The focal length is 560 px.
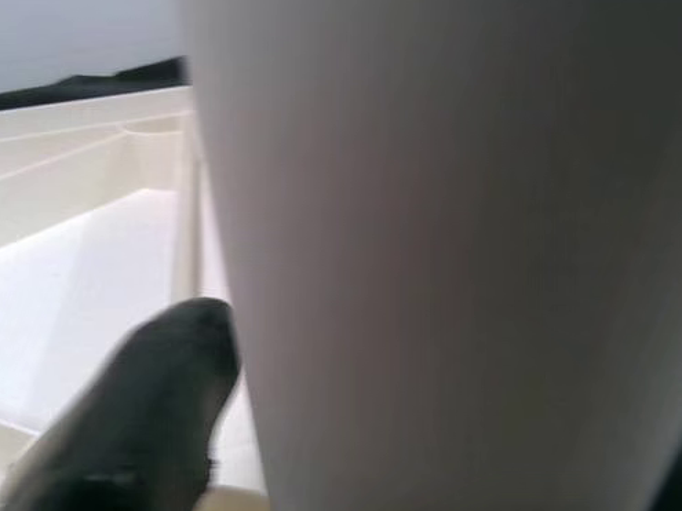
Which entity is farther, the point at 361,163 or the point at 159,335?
the point at 159,335

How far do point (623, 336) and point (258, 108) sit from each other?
4.3 cm

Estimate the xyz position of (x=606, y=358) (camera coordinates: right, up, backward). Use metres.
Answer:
(0.026, -0.010, -0.055)

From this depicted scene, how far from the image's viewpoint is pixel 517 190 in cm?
4.1

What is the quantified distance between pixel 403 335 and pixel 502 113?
0.020m

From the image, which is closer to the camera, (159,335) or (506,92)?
(506,92)

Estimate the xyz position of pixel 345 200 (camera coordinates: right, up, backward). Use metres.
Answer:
(0.000, 0.005, -0.047)

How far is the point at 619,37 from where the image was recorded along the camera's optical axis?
36 millimetres

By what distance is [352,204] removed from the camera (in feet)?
0.154

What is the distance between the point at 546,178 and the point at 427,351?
0.056 feet

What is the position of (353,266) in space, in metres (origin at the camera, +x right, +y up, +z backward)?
(0.001, -0.001, -0.049)

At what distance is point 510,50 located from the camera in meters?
0.037

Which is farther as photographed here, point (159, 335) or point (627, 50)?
point (159, 335)

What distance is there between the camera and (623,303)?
0.174 ft

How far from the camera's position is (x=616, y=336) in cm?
5.5

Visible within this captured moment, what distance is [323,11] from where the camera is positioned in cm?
4.4

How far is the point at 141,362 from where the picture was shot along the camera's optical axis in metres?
0.071

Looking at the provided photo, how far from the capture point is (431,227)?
0.043 meters
